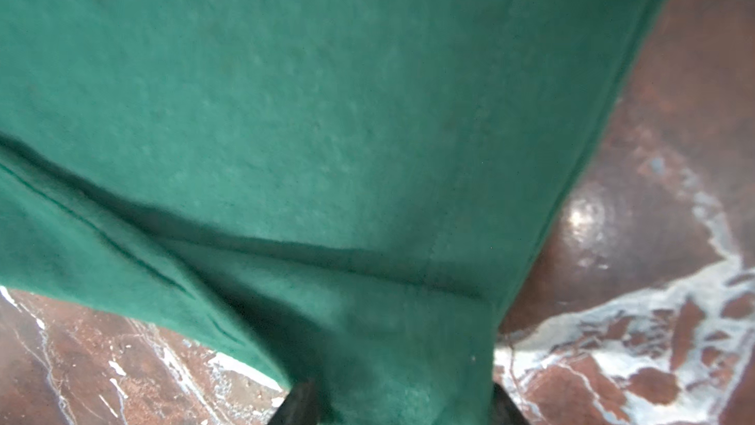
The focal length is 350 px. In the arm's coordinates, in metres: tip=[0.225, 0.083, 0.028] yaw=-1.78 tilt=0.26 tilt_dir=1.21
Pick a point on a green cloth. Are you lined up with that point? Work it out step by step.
Green cloth: at (259, 104)
Spot straight below the gripper: (403, 346)
Gap right in the image ≈ -0.035 m
Gap up in the image ≈ 0.069 m
Image right, in the arm's axes = (cos(yaw), sin(yaw)) = (cos(-1.78), sin(-1.78)) = (-0.208, -0.978)
Image up, in the arm's axes = (-sin(yaw), cos(yaw)) = (0.978, -0.208)
Move = gap right × image right + gap up × image up = -0.035 × (-0.208, -0.978) + 0.069 × (0.978, -0.208) = (0.075, 0.020) m
Goal = tip + move = (0.225, 0.083) + (0.075, 0.020) = (0.300, 0.103) m
Distance to move = √(0.075² + 0.020²) = 0.078 m
Lined up (within 0.02 m)? 0.078 ≥ 0.02, so no
